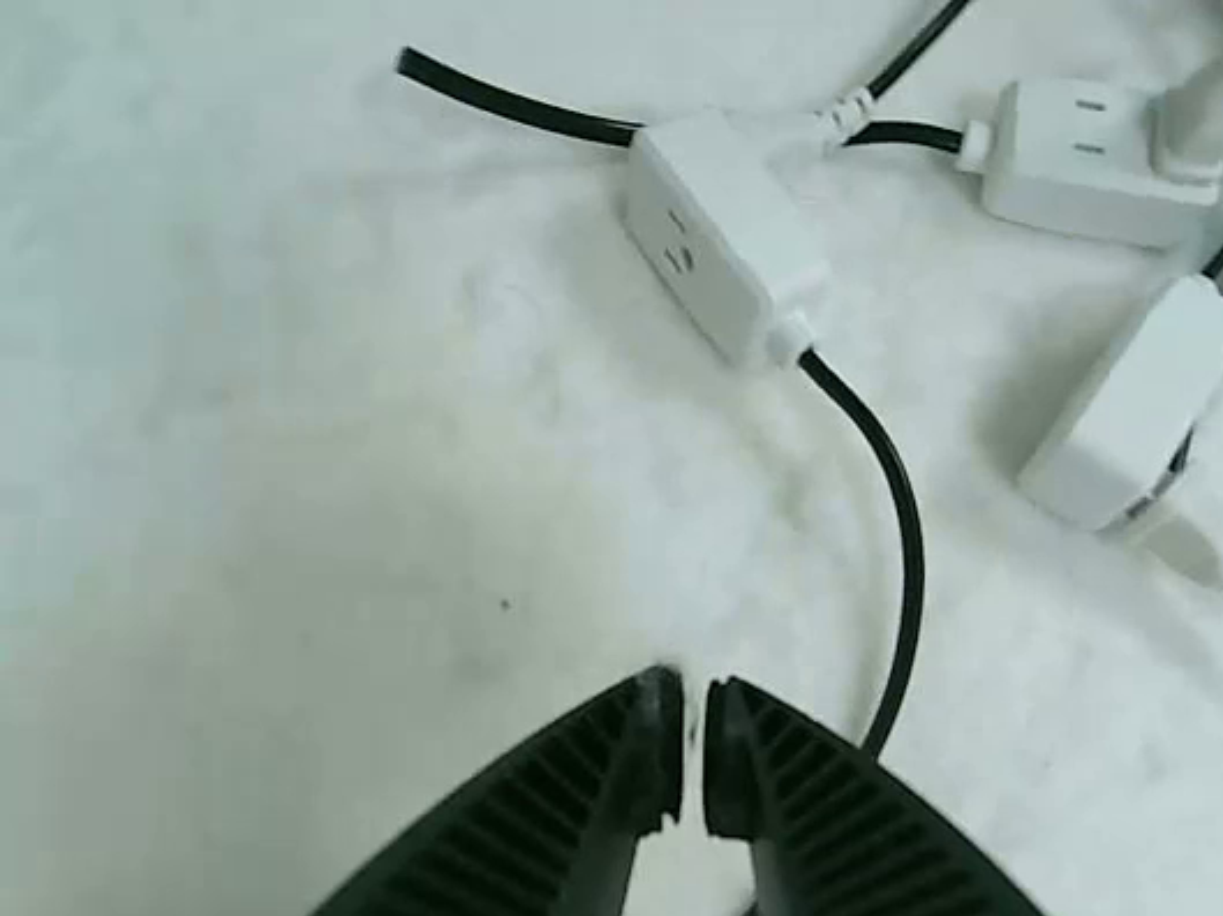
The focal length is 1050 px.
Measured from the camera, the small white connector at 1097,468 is 20.7 centimeters away.
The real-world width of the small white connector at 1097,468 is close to 2.2 centimeters.
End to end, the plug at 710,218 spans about 5.7 centimeters.
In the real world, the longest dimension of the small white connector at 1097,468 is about 5.5 centimeters.
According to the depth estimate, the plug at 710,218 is 21.4 centimeters from the camera.
